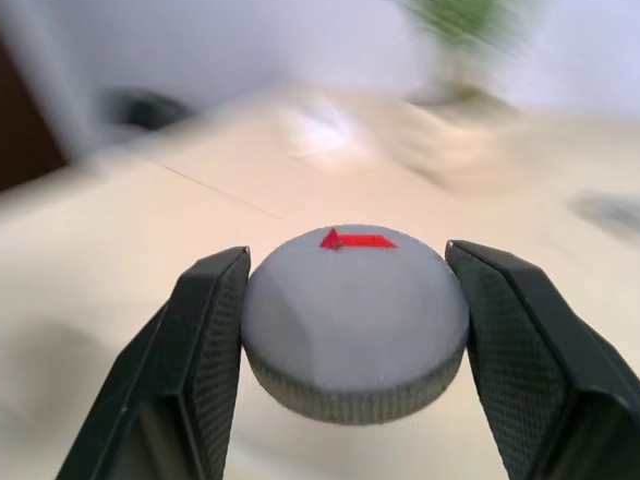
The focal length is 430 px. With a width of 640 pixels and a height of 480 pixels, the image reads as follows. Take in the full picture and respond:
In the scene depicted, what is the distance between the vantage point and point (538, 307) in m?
0.066

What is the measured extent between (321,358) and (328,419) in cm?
1.1

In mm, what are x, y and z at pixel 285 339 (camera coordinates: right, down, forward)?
(-6, 18, 79)

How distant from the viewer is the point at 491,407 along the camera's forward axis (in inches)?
3.07

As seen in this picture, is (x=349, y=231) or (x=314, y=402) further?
(x=349, y=231)

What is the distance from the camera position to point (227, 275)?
79mm

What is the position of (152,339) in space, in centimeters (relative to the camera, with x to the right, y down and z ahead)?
(-2.5, 1.5, 6.5)

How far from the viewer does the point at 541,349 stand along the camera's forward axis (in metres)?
0.062

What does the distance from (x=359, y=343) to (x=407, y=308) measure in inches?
0.49

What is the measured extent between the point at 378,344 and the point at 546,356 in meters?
0.027

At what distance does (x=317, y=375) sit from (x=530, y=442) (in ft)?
0.112

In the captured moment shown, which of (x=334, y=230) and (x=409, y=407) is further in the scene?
(x=334, y=230)

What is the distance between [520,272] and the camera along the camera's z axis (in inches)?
2.91

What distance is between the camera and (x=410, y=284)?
87 mm

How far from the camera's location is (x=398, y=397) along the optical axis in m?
0.072

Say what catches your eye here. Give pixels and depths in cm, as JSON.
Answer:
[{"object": "lid", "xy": [353, 319], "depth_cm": 8.1}]

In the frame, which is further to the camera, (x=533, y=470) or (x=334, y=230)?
(x=334, y=230)

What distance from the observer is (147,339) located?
0.214 ft
